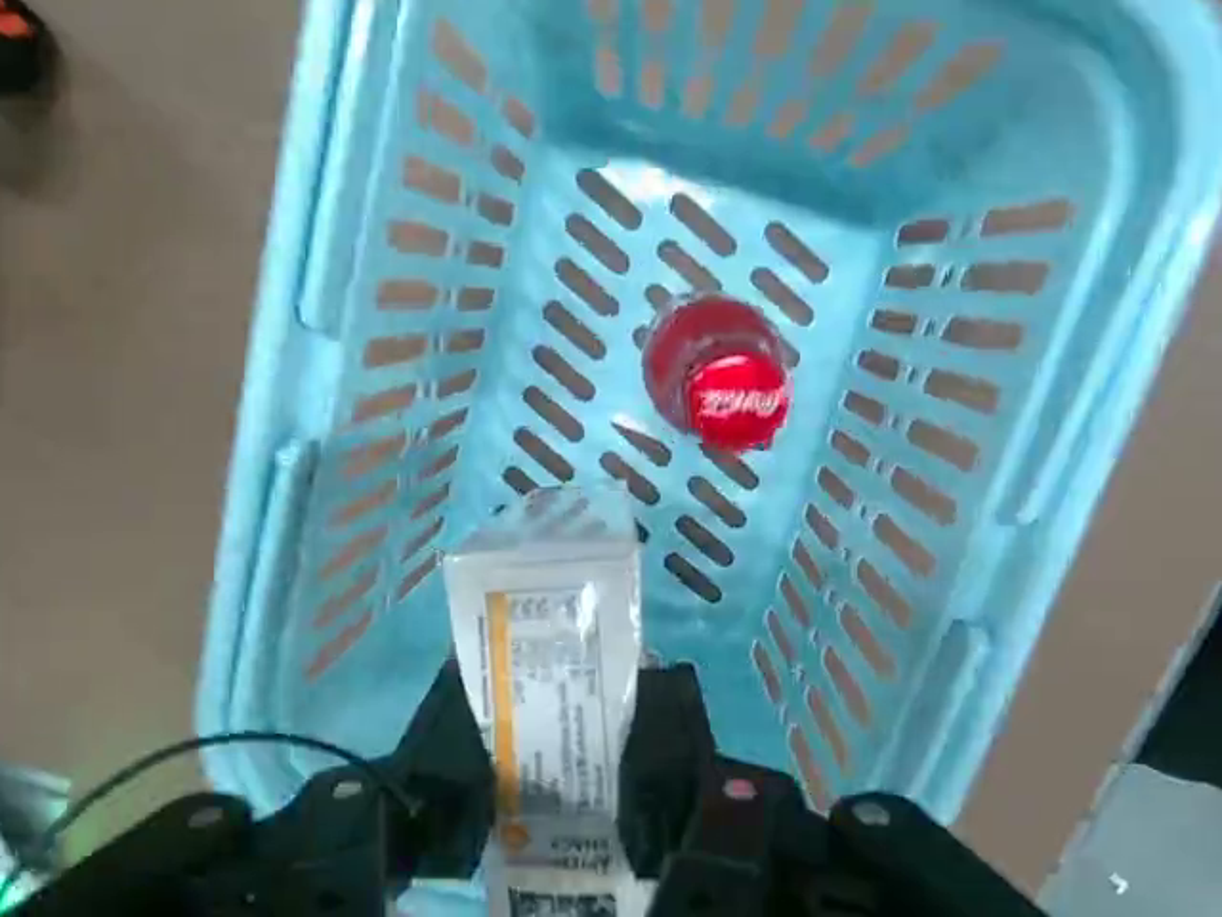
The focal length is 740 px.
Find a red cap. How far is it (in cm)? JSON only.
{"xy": [736, 396], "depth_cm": 19.0}
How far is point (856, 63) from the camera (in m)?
0.237
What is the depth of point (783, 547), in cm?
38.3
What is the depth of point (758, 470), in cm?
38.3
